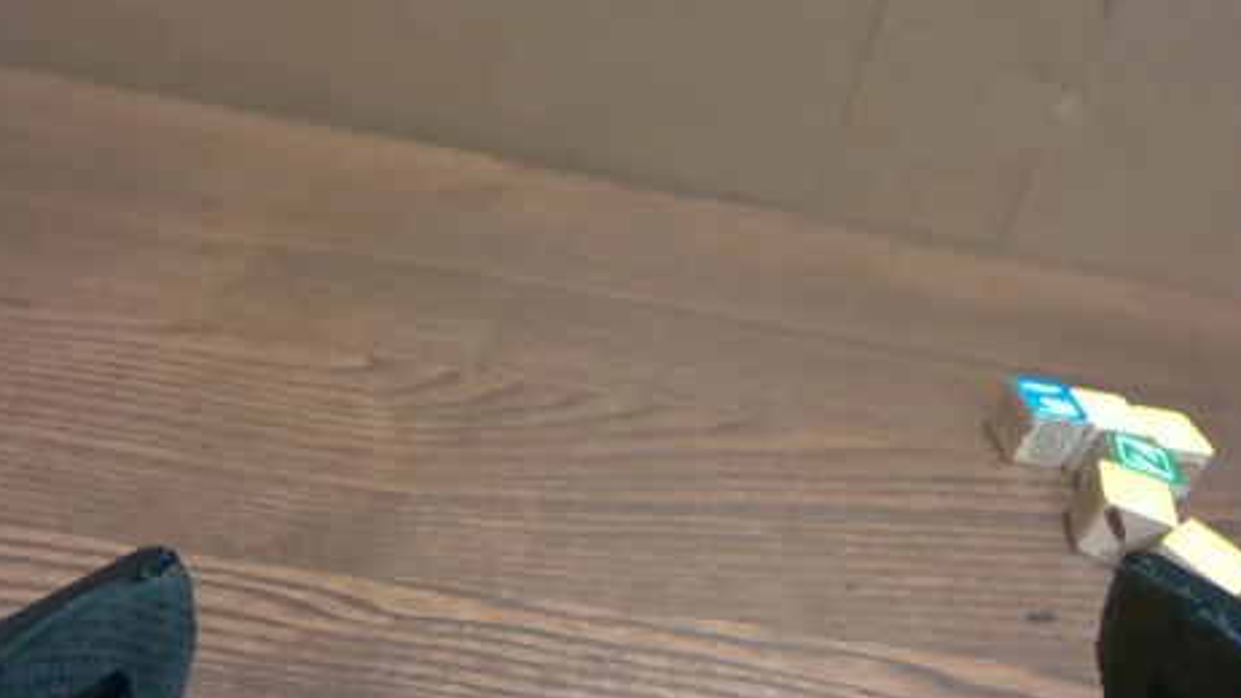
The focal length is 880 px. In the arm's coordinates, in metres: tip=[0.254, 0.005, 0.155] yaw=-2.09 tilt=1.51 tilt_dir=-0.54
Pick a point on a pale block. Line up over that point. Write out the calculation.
Pale block: pixel (1040, 422)
Going straight down, the gripper lands: below the picture
Gap right in the picture ≈ 0.227 m
Gap up in the picture ≈ 0.259 m
Picture right, in the arm's axes = (cos(yaw), sin(yaw)) = (cos(-2.09), sin(-2.09)) = (-0.496, -0.868)
Picture up, in the arm's axes = (-sin(yaw), cos(yaw)) = (0.868, -0.496)
Move = gap right × picture right + gap up × picture up = 0.227 × (-0.496, -0.868) + 0.259 × (0.868, -0.496) = (0.112, -0.326) m
Target = tip + move = (0.254, 0.005) + (0.112, -0.326) = (0.366, -0.321) m
Distance to move = √(0.112² + (-0.326)²) = 0.345 m
Lined up before moving (within 0.02 m)? 0.345 ≥ 0.02, so no
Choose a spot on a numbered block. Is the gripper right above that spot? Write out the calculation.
Numbered block: pixel (1124, 516)
Going straight down, the gripper lands: below the picture
Gap right in the picture ≈ 0.241 m
Gap up in the picture ≈ 0.201 m
Picture right, in the arm's axes = (cos(yaw), sin(yaw)) = (cos(-2.09), sin(-2.09)) = (-0.496, -0.868)
Picture up, in the arm's axes = (-sin(yaw), cos(yaw)) = (0.868, -0.496)
Move = gap right × picture right + gap up × picture up = 0.241 × (-0.496, -0.868) + 0.201 × (0.868, -0.496) = (0.055, -0.309) m
Target = tip + move = (0.254, 0.005) + (0.055, -0.309) = (0.309, -0.304) m
Distance to move = √(0.055² + (-0.309)²) = 0.314 m
Lined up (within 0.02 m)? 0.314 ≥ 0.02, so no
